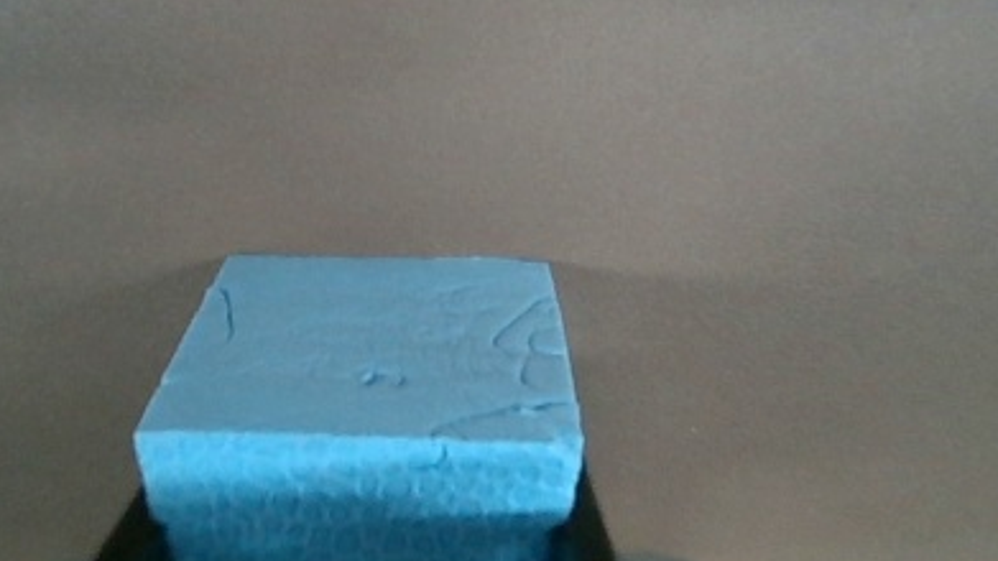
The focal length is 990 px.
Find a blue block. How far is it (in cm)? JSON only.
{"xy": [358, 439], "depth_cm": 12.5}
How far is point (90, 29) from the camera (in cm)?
17.1
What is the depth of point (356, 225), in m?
0.18
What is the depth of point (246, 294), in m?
0.16
